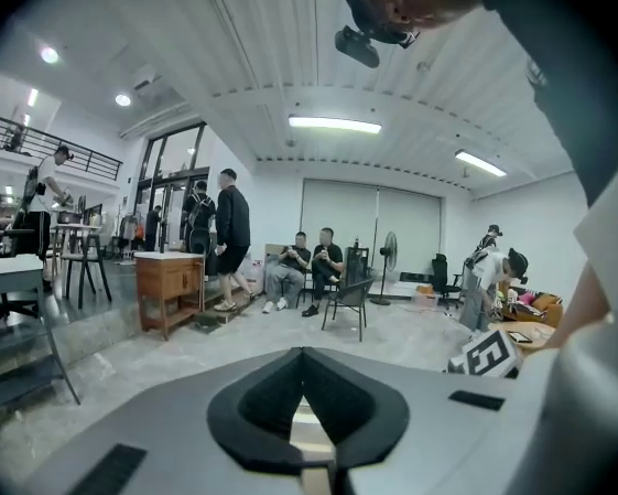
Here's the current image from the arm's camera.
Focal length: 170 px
- Between the wooden cabinet located at column 167, row 291 and point column 171, row 170, what's the distance? Round it. Spell it out.
- five hundred five centimetres
- Find which of the wooden cabinet located at column 167, row 291 and point column 201, row 319 lies farther from the camera.
- point column 201, row 319
- What's the depth of point column 338, row 137 in this frame? Round it. Spell it out.
- two hundred sixty-one centimetres
- Report the point-to-point distance between point column 278, row 132 and point column 201, row 319. Round it. Spell it out.
- three hundred three centimetres
- How far is point column 338, row 137 away from point column 348, row 311? Round it. Spell it out.
- two hundred ninety-six centimetres
